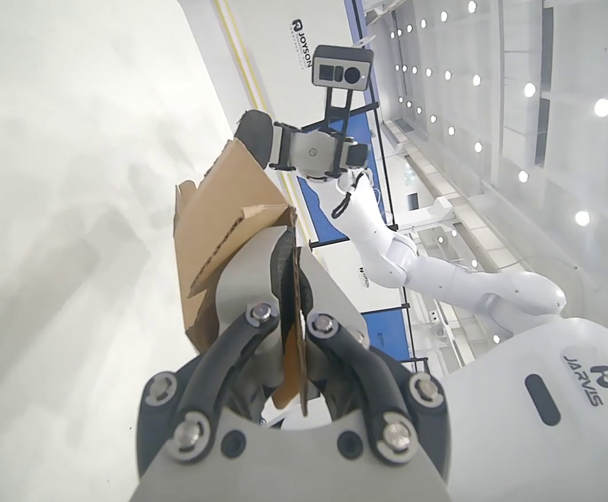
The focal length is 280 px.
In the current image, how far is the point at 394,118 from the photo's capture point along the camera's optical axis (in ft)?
21.970

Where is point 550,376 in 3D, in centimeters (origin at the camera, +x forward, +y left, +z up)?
(35.0, -32.8, -16.6)

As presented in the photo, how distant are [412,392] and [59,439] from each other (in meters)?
0.272

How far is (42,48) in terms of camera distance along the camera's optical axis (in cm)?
23.0

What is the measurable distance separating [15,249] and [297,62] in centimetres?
302.2

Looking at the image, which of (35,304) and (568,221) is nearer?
(35,304)

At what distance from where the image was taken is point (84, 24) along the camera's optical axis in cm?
28.1

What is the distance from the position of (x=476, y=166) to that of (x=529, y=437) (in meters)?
6.527

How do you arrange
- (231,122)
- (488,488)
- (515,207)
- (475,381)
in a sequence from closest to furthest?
1. (488,488)
2. (475,381)
3. (231,122)
4. (515,207)

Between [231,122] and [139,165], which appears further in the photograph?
[231,122]

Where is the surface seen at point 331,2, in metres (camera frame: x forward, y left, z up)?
(2.298, -0.243, 2.169)

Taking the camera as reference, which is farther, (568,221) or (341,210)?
(568,221)

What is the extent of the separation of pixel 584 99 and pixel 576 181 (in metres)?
1.061

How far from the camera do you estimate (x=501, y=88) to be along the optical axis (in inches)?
176.95

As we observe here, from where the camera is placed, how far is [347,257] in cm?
389.4

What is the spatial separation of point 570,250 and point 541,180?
116.8 cm

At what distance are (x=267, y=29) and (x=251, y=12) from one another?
203mm

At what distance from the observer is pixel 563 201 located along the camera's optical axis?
399.4 cm

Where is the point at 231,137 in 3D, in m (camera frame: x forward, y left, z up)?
(0.627, 0.169, 0.264)

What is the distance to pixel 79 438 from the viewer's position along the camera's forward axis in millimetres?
206

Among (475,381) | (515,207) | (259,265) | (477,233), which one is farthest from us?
(477,233)

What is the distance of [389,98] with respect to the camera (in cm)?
651.4

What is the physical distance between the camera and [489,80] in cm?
465.7
